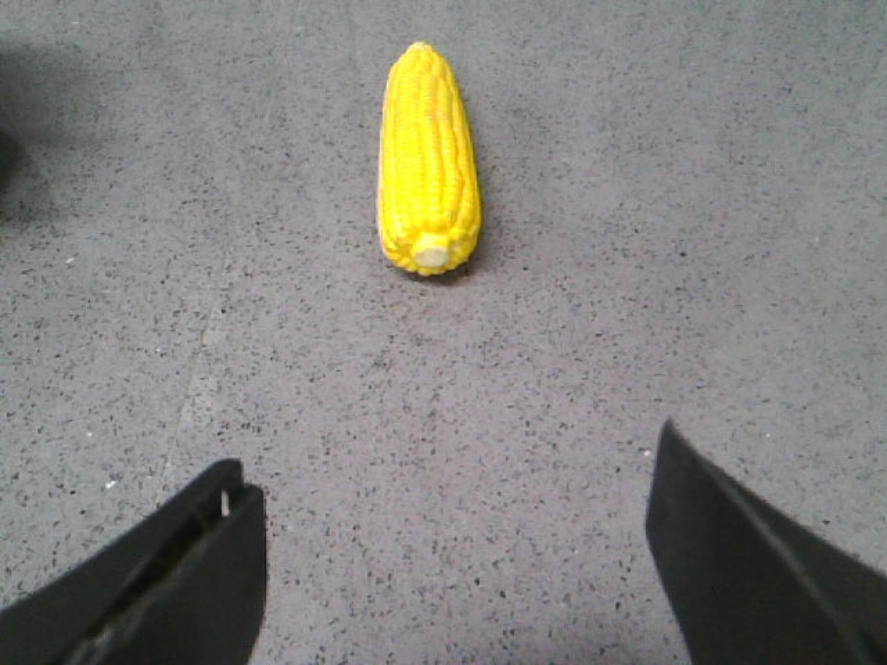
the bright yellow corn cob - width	5 cm
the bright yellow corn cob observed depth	32 cm
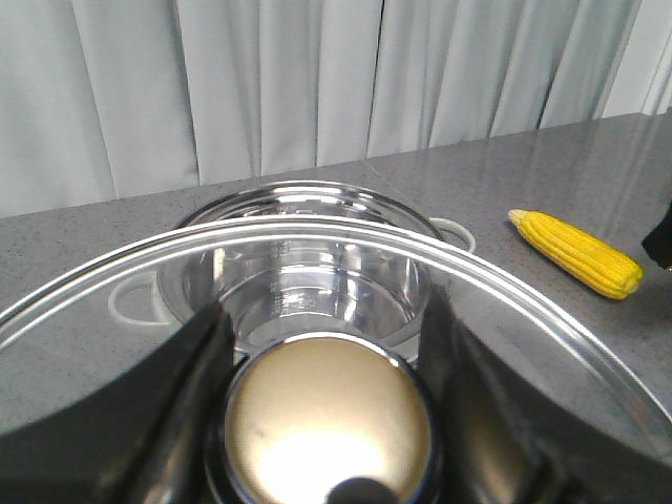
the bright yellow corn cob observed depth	58 cm
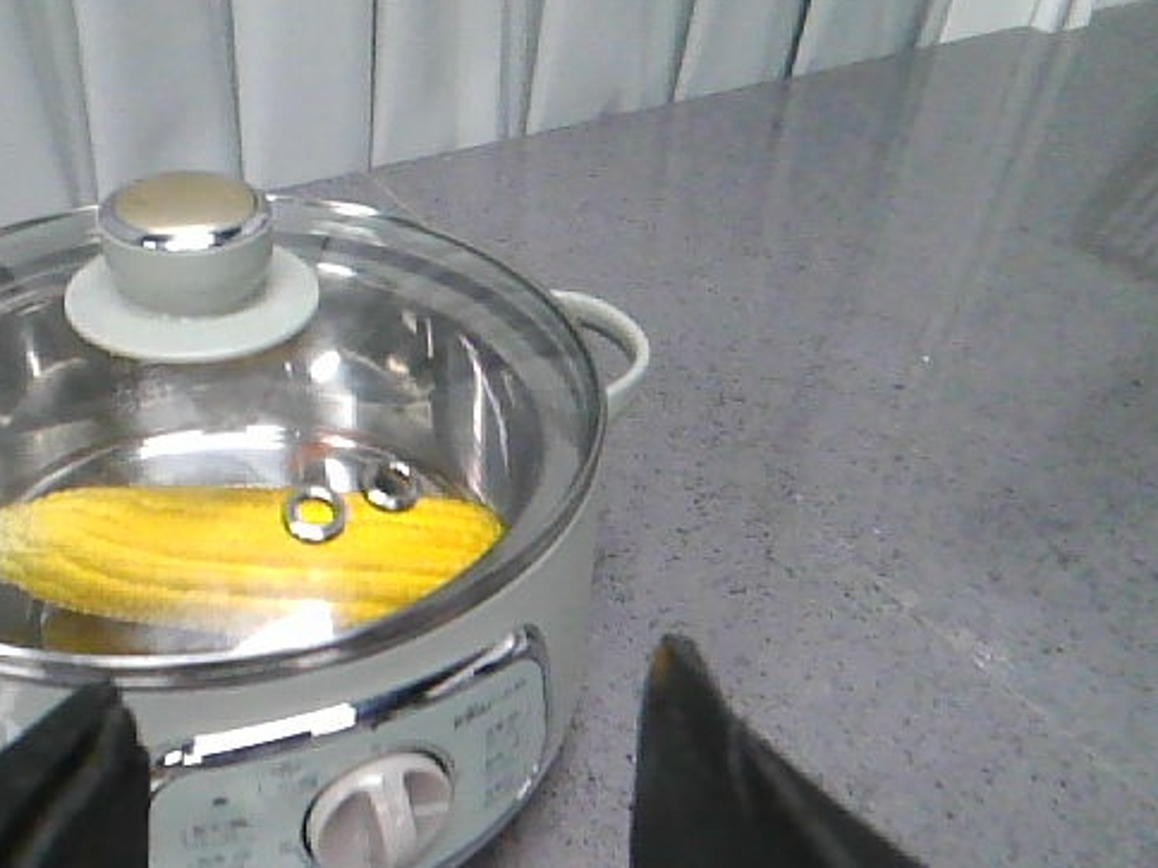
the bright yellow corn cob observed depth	36 cm
